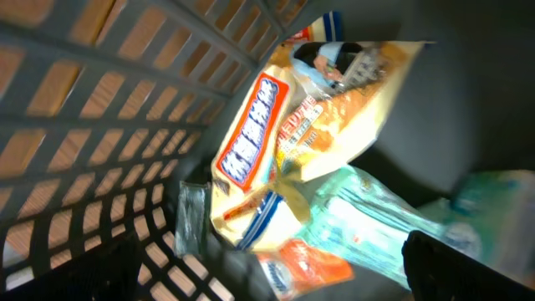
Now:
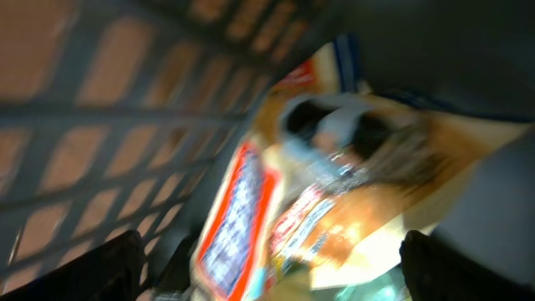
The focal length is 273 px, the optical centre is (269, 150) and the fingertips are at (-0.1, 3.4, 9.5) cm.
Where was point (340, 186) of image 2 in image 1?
[326, 95]
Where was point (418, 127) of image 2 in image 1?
[374, 46]
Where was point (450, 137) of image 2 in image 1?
[390, 49]
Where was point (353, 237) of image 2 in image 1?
[333, 131]
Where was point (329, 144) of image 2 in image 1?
[323, 65]
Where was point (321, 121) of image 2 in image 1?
[318, 50]
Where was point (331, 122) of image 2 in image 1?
[325, 50]
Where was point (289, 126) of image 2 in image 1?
[296, 56]
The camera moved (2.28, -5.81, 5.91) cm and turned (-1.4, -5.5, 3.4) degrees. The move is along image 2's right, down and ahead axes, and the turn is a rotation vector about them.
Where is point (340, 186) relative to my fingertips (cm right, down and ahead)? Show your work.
In image 1: (326, 95)
Lens distortion: small
Without the rotation = (326, 95) rotated by (1.4, 5.5, -3.4) degrees = (351, 82)
Parallax in y = 82 - 186 = -104 px
Pixels from centre = 82 - 150 = -68 px
Depth = (focal length * move down - pixels from centre * move ahead) / parallax = (273 * (-5.81) - (-68) * 5.91) / (-104) = (-1586.13 - (-401.88)) / (-104) = -1184.25 / (-104) = 11.4 cm
Right of the camera = (x - centre x) * depth / focal length = (340 - 269) * 11.4 / 273 = 3.0 cm
Down from the camera = (y - centre y) * depth / focal length = (186 - 150) * 11.4 / 273 = 1.5 cm
Offset = (right, down, depth) - fingertips = (3.0, 1.5, 11.4) - (-0.1, 3.4, 9.5) = (3.1, -1.9, 1.9) cm
If I closed now, would that point be between the fingertips? no
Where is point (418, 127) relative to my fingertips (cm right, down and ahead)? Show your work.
In image 1: (374, 46)
Lens distortion: small
Without the rotation = (374, 46) rotated by (1.4, 5.5, -3.4) degrees = (400, 26)
Parallax in y = 26 - 127 = -101 px
Pixels from centre = 26 - 150 = -124 px
Depth = (focal length * move down - pixels from centre * move ahead) / parallax = (273 * (-5.81) - (-124) * 5.91) / (-101) = (-1586.13 - (-732.84)) / (-101) = -853.29 / (-101) = 8.4 cm
Right of the camera = (x - centre x) * depth / focal length = (418 - 269) * 8.4 / 273 = 4.6 cm
Down from the camera = (y - centre y) * depth / focal length = (127 - 150) * 8.4 / 273 = -0.7 cm
Offset = (right, down, depth) - fingertips = (4.6, -0.7, 8.4) - (-0.1, 3.4, 9.5) = (4.7, -4.1, -1.1) cm
If I closed now, would that point be between the fingertips? no
